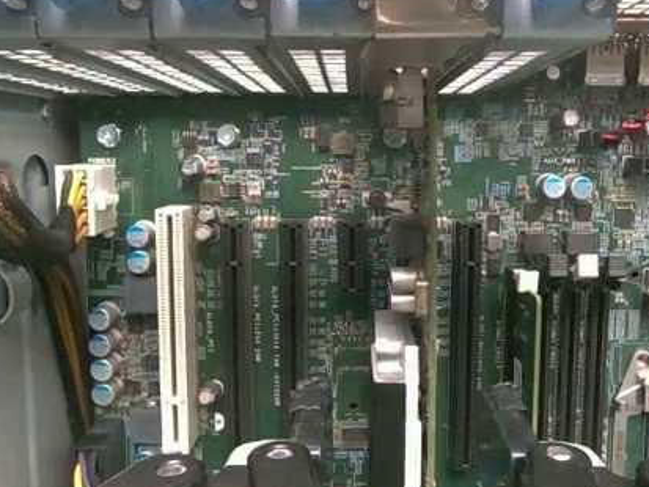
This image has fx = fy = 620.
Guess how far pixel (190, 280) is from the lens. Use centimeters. 22.3 cm
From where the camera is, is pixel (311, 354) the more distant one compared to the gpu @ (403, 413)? yes
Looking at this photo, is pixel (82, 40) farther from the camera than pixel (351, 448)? no
